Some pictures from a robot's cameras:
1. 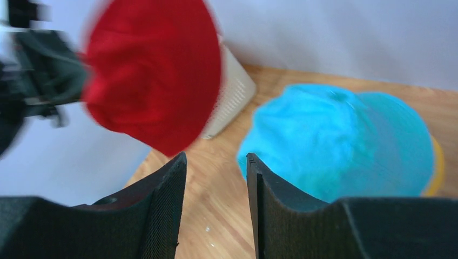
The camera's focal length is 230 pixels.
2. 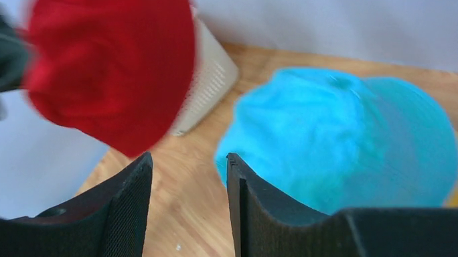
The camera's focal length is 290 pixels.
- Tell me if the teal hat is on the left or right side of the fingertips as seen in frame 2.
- right
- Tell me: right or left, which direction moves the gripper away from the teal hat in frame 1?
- left
